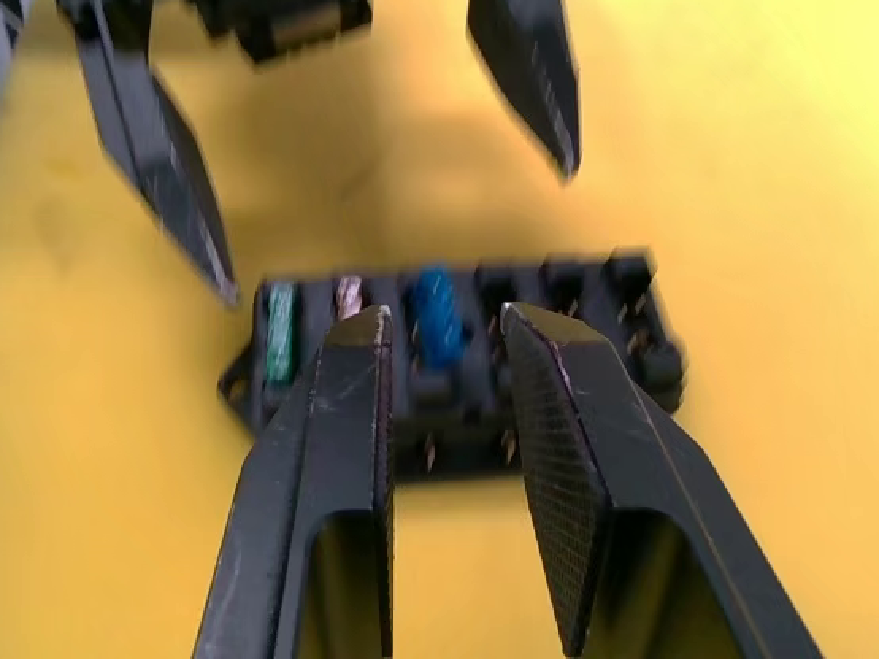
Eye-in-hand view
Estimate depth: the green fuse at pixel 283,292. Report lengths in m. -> 0.134m
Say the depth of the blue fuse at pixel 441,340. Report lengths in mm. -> 127mm
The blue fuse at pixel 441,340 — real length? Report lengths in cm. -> 2.2cm
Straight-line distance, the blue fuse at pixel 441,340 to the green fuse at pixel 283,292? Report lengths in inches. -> 1.4in
